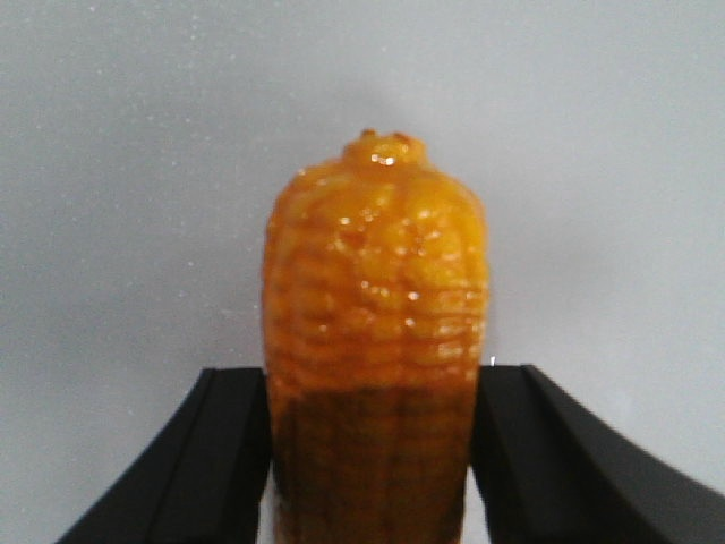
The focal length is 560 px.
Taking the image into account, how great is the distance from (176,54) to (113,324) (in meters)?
0.064

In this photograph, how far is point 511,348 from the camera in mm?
141

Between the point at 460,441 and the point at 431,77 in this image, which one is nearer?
the point at 460,441

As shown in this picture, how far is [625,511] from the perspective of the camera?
0.070 m

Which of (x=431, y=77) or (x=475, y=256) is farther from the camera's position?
(x=431, y=77)

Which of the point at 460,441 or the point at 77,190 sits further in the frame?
the point at 77,190

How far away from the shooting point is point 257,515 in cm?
9.8

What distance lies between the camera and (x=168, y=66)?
0.125 metres

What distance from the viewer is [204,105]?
0.127 m

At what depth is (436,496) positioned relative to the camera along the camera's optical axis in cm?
9.7

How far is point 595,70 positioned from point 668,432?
94 millimetres

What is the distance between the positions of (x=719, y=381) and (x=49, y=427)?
16.9 cm

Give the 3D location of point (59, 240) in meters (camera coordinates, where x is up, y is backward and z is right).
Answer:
(0.004, -0.130, -0.069)

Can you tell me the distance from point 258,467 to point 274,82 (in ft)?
0.268

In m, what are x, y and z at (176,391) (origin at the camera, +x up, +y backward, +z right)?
(-0.032, -0.137, -0.045)

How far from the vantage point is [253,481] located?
93mm

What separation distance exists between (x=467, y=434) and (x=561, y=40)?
91 mm

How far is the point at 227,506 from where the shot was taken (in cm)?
7.7

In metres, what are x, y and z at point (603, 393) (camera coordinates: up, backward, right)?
(-0.035, -0.144, 0.063)

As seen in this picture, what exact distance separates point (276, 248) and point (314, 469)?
3.8 centimetres

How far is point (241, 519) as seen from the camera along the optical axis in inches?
3.36
